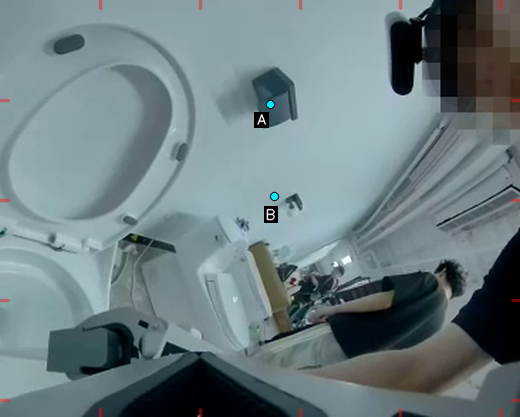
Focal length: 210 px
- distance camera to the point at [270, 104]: 74.4 cm
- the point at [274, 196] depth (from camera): 171.3 cm
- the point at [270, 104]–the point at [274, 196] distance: 100.6 cm
